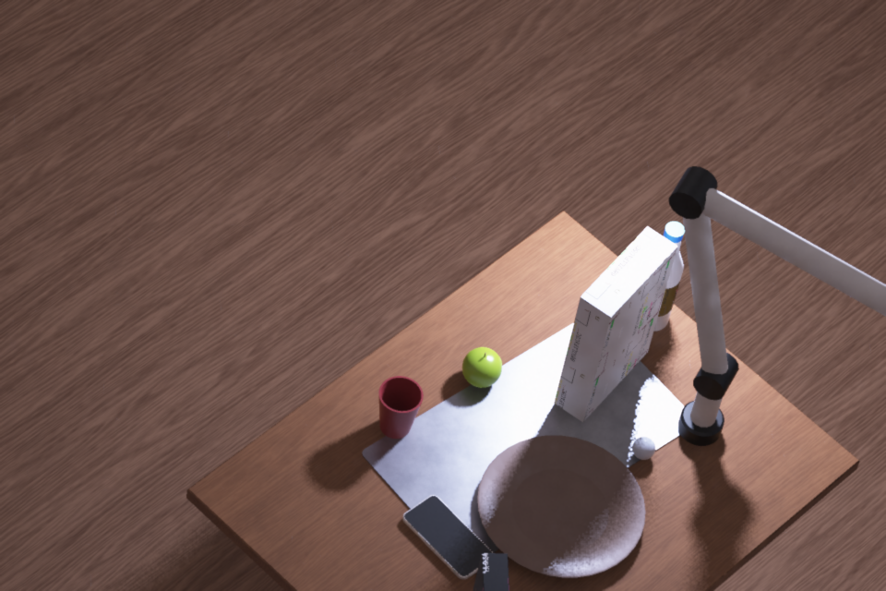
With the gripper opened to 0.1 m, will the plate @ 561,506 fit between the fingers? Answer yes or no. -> No
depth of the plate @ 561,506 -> Somewhere near 5.32 m.
